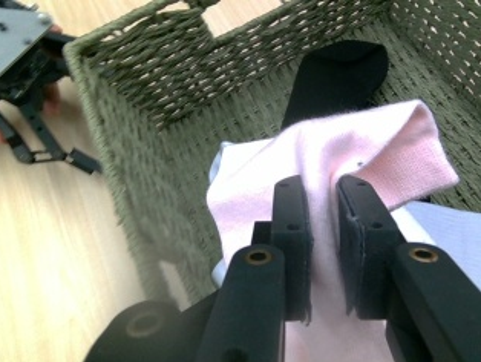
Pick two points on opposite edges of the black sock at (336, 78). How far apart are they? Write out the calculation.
Real span ≈ 8.3 cm
Opposite edges: (292, 89), (387, 66)
Span in the image = √((387 − 292)² + (89 − 66)²) = 98 px
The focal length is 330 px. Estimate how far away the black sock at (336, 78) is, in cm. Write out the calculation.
Depth = focal length × real span / span in the image = 330 × 8.3 / 98 = 27.9 cm
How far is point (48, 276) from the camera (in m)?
0.285
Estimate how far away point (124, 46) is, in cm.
22.4
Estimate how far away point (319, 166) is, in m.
0.107
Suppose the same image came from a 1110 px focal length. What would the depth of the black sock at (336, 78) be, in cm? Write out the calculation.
Depth = focal length × real span / span in the image = 1110 × 8.3 / 98 = 94.0 cm
